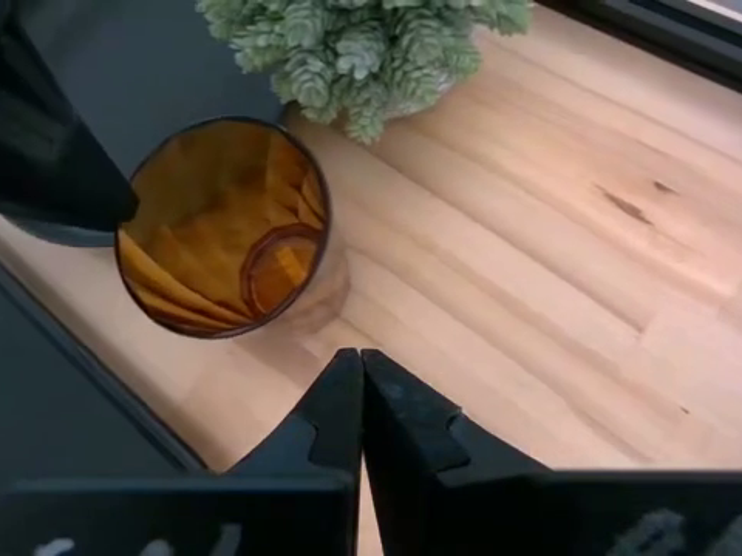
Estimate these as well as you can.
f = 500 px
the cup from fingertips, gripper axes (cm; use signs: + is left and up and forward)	+5.5, +2.1, +12.6
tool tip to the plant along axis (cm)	13.4
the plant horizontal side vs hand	right
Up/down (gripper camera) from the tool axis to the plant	up
